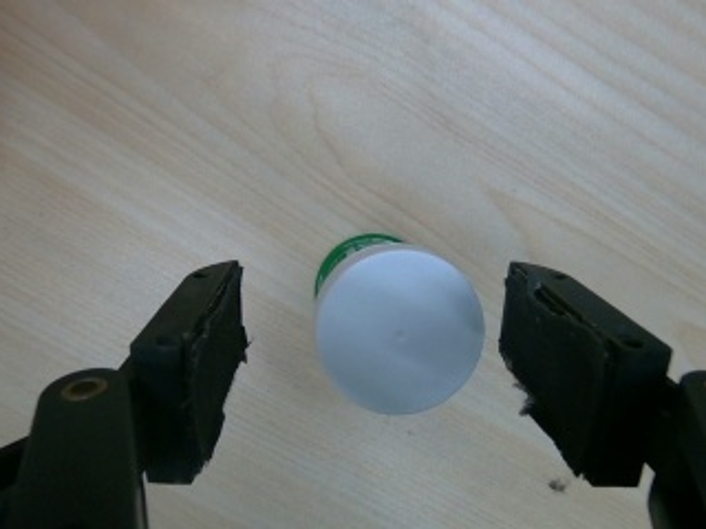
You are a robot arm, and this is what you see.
Between the small bottle seen at (400, 329) and point (1, 219), which is nearer the lens?
=> the small bottle seen at (400, 329)
Please report the distance between the lens and point (376, 225).
=> 16.3 cm
Is point (371, 459) nearer the camera than point (354, 325), or is it the reverse?
=> point (354, 325)
Find the distance between the small bottle seen at (400, 329) and point (371, 459).
=> 8.4 cm
